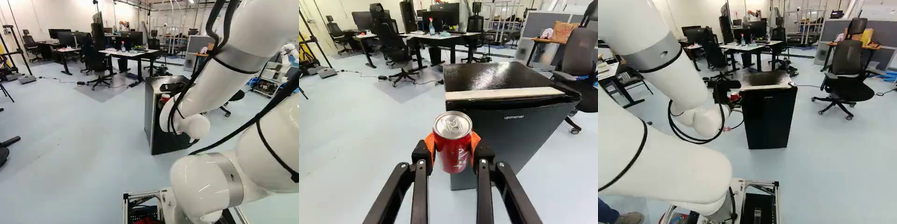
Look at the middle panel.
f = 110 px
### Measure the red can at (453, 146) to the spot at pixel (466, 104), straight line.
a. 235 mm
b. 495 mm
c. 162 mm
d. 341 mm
a

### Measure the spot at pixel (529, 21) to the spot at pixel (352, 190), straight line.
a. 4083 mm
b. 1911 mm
a

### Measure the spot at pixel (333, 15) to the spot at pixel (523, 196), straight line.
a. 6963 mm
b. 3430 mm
a

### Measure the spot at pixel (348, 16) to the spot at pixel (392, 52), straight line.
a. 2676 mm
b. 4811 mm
b

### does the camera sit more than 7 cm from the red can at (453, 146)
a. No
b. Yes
b

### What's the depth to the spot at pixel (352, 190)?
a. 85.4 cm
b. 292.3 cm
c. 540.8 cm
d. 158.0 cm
a

